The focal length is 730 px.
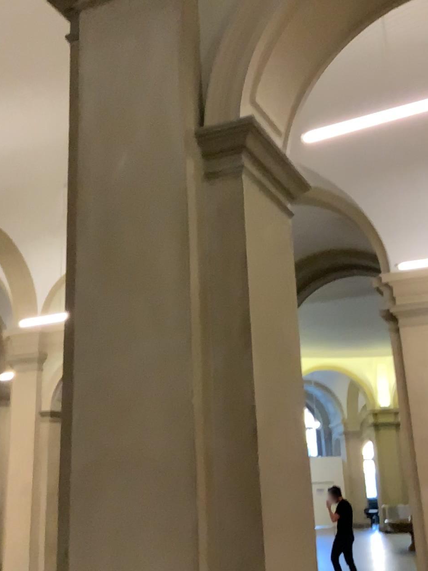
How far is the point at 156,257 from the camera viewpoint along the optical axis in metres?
2.89

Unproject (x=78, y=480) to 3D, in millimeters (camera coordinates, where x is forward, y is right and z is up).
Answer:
(2819, -521, -752)

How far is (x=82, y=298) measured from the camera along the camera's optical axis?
10.1 feet

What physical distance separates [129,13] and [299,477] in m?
2.15

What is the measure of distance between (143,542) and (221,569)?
0.30 m

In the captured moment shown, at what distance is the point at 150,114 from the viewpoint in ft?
10.1

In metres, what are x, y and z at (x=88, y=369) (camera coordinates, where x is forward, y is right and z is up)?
(2.93, -0.50, -0.34)

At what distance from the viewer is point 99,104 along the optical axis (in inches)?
127

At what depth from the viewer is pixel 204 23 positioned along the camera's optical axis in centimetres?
330

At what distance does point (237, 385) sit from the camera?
9.35ft

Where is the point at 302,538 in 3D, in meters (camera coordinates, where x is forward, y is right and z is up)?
(2.75, 0.33, -0.94)

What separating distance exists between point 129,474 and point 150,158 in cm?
127

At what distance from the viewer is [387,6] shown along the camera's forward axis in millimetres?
3585

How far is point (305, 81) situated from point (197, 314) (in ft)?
5.15

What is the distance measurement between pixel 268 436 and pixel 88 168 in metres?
1.39

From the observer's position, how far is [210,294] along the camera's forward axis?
297cm

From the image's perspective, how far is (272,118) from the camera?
11.3 feet

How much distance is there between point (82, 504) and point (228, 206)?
4.37ft
